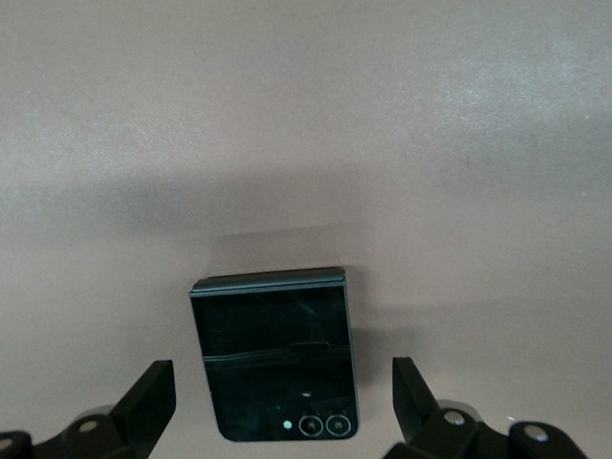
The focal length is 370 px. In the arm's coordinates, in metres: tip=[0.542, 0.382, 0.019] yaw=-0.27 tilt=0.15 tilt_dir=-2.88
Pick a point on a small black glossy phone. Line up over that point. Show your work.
Small black glossy phone: pixel (274, 330)
Spot straight below the gripper: (283, 365)
Error right in the image ~ -0.003 m
Error up in the image ~ 0.018 m
Image right, in the arm's axes = (cos(yaw), sin(yaw)) = (cos(-0.27), sin(-0.27)) = (0.964, -0.267)
Image up, in the arm's axes = (-sin(yaw), cos(yaw)) = (0.267, 0.964)
Move = error right * image right + error up * image up = -0.003 * (0.964, -0.267) + 0.018 * (0.267, 0.964) = (0.002, 0.018) m
Target = tip + move = (0.542, 0.382) + (0.002, 0.018) = (0.544, 0.400) m
Length of the move = sqrt(0.002**2 + 0.018**2) = 0.018 m
Lined up to begin with (within 0.02 m)? 0.018 < 0.02, so yes
